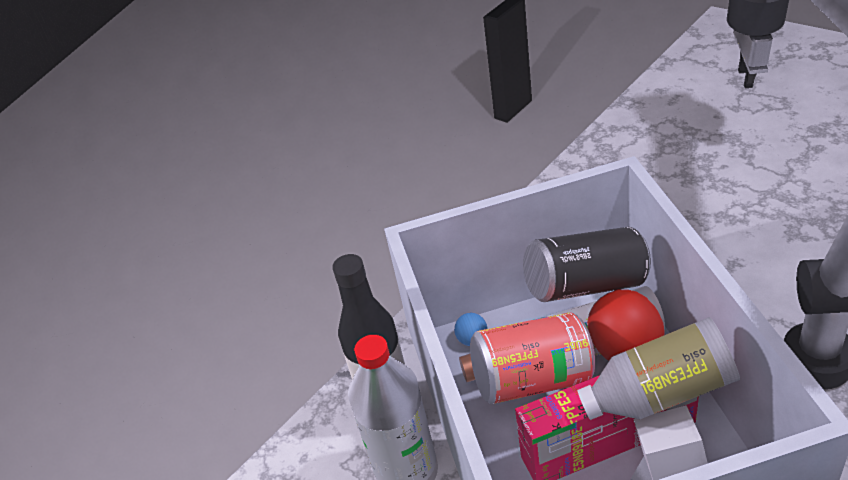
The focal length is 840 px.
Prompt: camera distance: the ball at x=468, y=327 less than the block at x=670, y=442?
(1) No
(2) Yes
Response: (1)

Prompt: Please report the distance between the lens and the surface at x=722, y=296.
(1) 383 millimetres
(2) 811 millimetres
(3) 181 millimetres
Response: (2)

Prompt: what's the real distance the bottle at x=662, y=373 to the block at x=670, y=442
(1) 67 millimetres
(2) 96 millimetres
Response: (1)

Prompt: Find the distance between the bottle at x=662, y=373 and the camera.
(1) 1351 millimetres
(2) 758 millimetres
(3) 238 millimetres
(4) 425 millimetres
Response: (2)

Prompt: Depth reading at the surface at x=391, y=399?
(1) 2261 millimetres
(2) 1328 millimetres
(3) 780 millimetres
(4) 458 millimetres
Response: (3)

